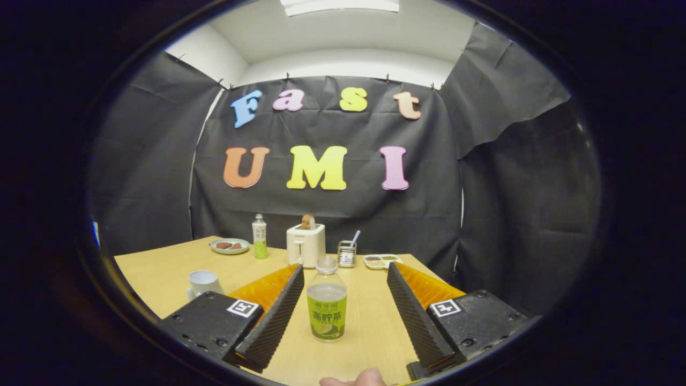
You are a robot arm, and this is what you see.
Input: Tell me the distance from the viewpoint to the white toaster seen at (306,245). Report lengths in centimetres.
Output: Approximately 59 centimetres.
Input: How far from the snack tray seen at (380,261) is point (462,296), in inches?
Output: Approximately 23 inches.
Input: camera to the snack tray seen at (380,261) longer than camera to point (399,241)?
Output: Nope.
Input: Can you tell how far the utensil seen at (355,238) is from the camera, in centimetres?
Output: Approximately 69 centimetres.
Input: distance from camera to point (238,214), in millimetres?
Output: Approximately 845 millimetres.
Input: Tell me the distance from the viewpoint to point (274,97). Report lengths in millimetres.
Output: Approximately 943 millimetres.
